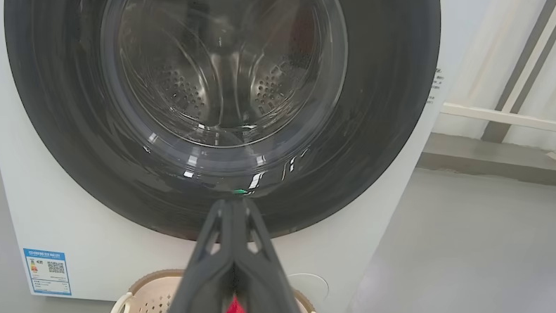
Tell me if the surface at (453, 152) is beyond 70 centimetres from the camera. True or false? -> True.
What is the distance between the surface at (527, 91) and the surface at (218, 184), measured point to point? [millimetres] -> Around 1547 millimetres.
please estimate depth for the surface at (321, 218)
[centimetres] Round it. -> Around 49 centimetres.
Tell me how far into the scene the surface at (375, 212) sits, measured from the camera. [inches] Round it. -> Around 22 inches.
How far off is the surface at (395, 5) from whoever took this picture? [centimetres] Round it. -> Around 38 centimetres.
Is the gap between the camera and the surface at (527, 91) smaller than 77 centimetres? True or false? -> False.
